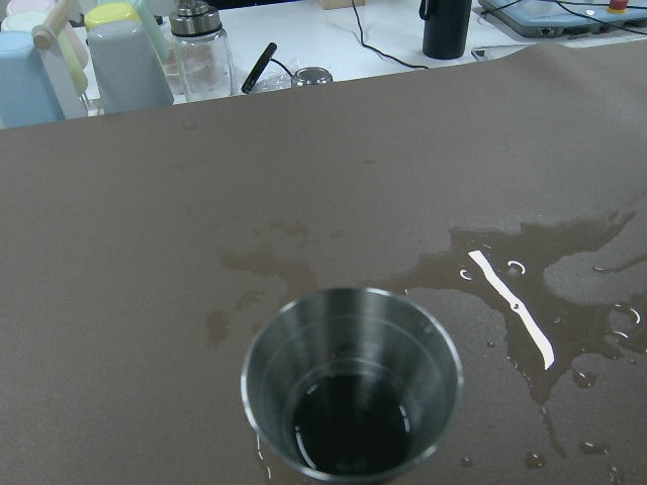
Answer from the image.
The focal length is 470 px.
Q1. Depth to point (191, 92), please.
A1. It's roughly 51.5 cm from the lens.

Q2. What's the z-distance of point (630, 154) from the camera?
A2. 36.6 cm or so.

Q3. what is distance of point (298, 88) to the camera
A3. It's 48.0 cm away.

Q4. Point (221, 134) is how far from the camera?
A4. It's about 41.6 cm away.

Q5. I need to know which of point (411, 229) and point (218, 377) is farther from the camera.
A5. point (411, 229)

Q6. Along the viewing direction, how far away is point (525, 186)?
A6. The depth is 34.0 cm.

